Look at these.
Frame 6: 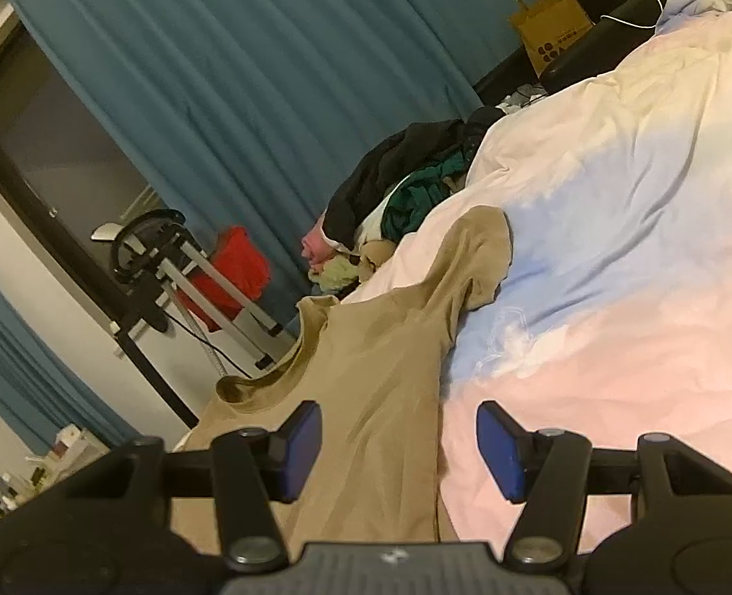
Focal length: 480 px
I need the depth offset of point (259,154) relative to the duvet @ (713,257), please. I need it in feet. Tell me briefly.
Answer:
Something like 4.5 feet.
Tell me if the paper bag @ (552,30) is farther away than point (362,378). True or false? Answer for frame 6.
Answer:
True.
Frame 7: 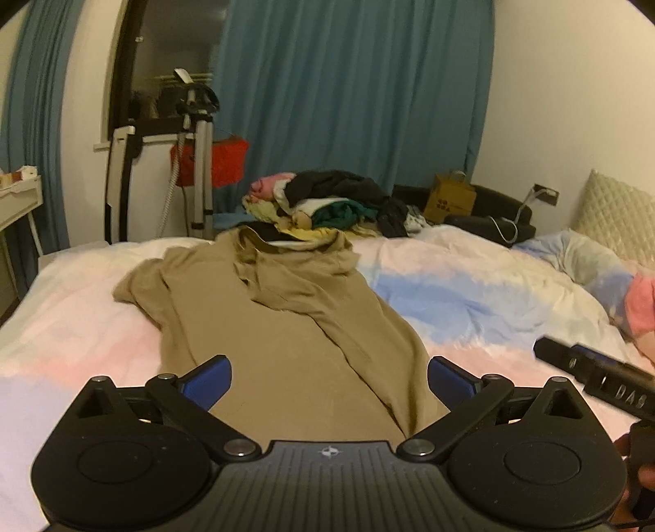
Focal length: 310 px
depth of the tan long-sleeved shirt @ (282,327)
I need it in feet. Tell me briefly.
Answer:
Roughly 1.4 feet from the viewpoint.
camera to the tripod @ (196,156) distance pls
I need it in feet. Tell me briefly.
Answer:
3.2 feet from the camera.
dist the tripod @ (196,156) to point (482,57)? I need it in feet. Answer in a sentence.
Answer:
I'd say 6.6 feet.
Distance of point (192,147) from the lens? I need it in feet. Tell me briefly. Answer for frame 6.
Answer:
Approximately 5.3 feet.
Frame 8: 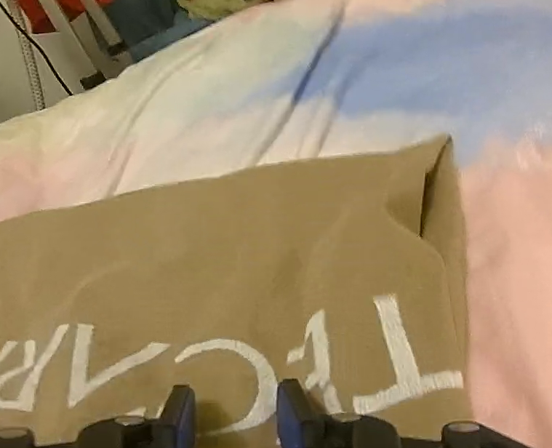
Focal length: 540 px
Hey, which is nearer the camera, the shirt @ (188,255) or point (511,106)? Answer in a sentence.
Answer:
That would be the shirt @ (188,255).
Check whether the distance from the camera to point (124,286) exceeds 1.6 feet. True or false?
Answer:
False.
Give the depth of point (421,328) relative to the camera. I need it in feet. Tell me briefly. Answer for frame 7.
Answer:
About 1.7 feet from the camera.
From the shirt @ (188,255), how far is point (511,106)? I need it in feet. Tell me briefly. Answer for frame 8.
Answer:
Somewhere around 0.7 feet.
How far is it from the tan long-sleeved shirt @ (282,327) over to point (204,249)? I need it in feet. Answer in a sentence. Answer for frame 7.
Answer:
It comes to 0.8 feet.
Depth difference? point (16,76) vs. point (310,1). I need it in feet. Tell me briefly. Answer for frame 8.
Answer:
About 3.5 feet.
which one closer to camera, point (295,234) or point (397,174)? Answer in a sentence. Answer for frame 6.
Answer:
Point (397,174) is closest.
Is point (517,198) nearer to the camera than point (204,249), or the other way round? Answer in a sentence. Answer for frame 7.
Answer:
Point (204,249) is nearer.
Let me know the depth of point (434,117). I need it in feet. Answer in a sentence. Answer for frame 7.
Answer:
It's about 5.6 feet away.
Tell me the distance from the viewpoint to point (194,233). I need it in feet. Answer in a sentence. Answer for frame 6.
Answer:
Its depth is about 5.5 feet.
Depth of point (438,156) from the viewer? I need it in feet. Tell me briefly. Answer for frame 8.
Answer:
About 0.7 feet from the camera.
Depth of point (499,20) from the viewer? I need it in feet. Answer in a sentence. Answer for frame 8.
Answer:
It's about 1.2 feet away.
